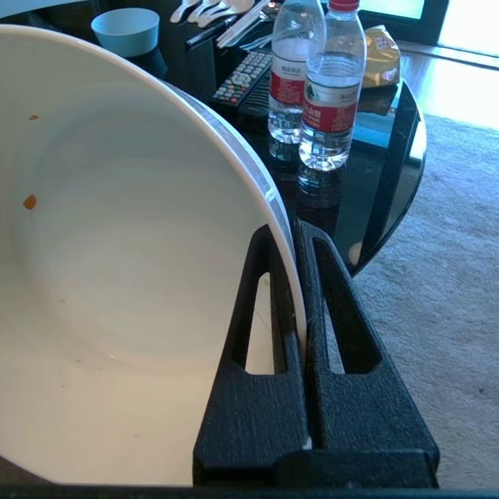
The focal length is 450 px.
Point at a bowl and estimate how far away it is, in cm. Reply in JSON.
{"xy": [125, 26], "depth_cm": 82.3}
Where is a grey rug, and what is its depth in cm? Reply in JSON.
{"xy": [476, 281], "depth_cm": 102.0}
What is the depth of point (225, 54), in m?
0.783
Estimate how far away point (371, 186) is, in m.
0.548
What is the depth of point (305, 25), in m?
0.502
